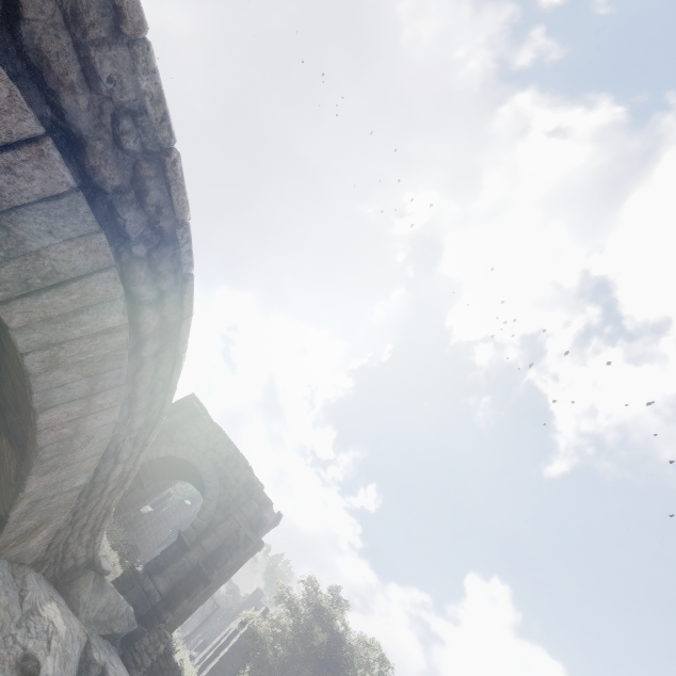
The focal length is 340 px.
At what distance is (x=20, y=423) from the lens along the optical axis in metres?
4.30

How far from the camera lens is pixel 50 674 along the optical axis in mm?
5368

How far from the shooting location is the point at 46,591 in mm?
6251

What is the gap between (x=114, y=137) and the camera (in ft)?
7.87

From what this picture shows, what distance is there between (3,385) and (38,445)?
1113 mm

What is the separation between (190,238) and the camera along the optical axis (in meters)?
3.43

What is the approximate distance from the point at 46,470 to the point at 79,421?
944 millimetres

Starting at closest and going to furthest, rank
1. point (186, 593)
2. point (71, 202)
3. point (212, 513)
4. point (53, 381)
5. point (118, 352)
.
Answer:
point (71, 202) → point (53, 381) → point (118, 352) → point (186, 593) → point (212, 513)

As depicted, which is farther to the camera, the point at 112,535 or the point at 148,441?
the point at 112,535

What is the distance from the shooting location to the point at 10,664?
4816 mm

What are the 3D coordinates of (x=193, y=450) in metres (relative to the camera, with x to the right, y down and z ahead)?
(-6.80, 5.24, 15.83)

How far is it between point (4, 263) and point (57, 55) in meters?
1.41

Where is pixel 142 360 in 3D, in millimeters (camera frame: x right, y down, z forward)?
(-2472, 290, 4263)

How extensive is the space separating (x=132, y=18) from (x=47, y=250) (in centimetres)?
165

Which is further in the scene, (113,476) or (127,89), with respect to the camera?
(113,476)

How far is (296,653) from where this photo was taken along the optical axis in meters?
19.5

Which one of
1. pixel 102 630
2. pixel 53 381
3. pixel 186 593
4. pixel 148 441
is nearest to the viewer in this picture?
pixel 53 381

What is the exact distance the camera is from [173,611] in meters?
12.1

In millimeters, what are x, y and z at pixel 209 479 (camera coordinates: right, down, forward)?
(-5819, 6317, 15197)

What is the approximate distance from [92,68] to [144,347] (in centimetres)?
282

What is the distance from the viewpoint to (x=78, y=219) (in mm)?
2550

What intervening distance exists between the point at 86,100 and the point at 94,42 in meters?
0.32

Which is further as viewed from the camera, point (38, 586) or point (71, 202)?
point (38, 586)
